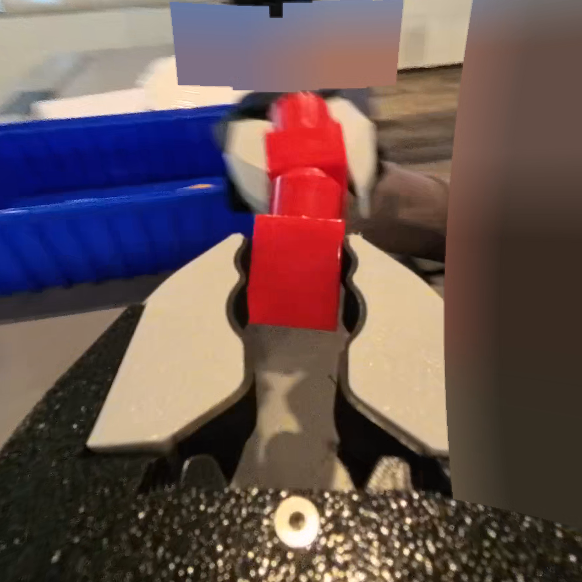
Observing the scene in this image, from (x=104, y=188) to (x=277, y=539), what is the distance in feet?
2.029

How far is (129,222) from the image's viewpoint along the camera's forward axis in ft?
1.167

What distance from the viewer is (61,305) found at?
0.379 m

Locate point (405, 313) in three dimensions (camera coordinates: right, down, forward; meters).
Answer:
(0.029, 0.005, 0.092)

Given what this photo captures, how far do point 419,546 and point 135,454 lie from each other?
45 millimetres

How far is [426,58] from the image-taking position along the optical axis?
397.3cm

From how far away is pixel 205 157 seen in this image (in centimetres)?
56.3

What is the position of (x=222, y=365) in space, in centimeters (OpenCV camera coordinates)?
(-1.4, 1.5, 7.9)

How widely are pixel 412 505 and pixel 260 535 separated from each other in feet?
0.069

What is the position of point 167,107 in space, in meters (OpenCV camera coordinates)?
(-0.274, -0.410, 0.792)

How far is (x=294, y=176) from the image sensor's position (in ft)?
0.427

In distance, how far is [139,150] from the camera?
0.541 metres

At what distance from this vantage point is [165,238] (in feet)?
1.240

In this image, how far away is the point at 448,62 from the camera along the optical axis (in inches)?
161.38

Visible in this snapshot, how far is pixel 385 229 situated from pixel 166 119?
14.51 inches

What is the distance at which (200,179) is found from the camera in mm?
569

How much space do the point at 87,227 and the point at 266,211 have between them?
25.3 cm

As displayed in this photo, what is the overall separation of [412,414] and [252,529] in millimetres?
34
